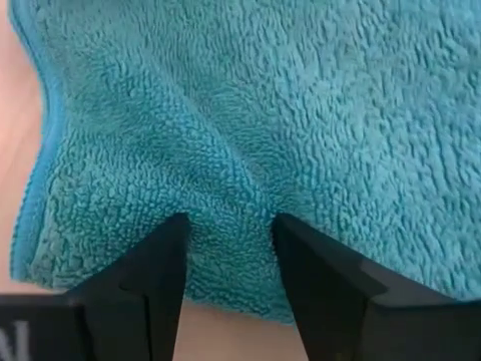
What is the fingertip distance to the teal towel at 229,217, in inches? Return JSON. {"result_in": 0.3}
